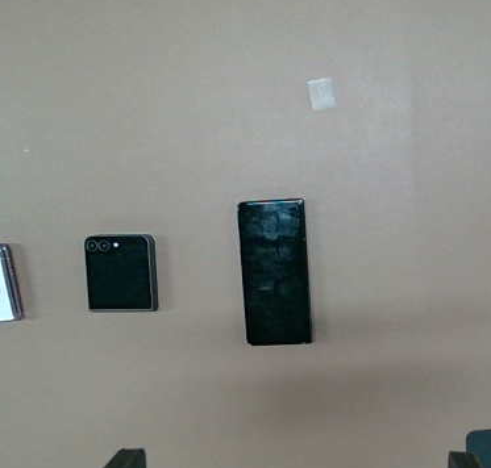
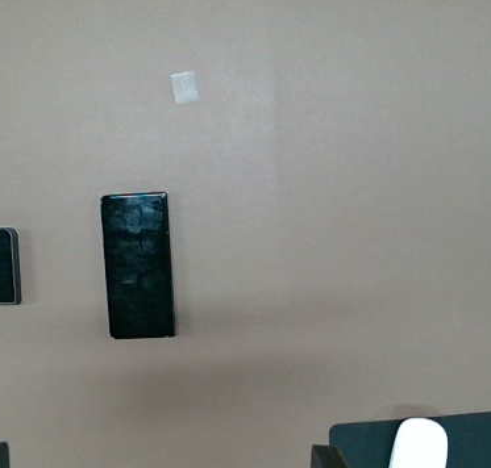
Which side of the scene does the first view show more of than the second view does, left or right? left
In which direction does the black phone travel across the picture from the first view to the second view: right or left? left
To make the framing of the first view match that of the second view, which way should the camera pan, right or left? right
